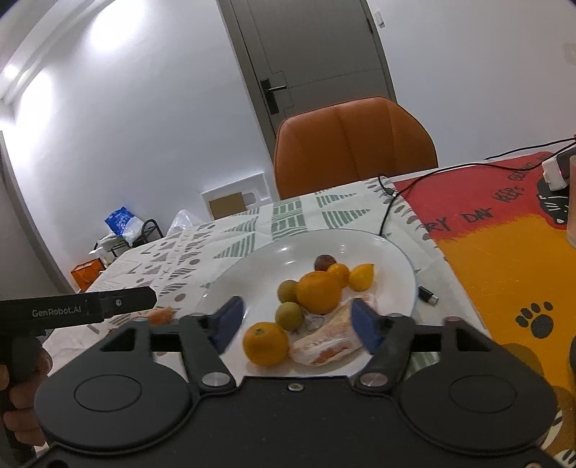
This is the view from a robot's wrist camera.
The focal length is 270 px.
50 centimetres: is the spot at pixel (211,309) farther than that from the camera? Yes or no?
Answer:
No.
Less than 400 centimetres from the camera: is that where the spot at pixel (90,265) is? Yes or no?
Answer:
Yes.
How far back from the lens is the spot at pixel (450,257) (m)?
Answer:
0.263 metres.
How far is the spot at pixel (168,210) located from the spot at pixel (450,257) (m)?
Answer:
1.928 metres.
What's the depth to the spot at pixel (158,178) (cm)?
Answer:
171.0 centimetres.
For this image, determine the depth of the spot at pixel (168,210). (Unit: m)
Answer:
1.824 metres.
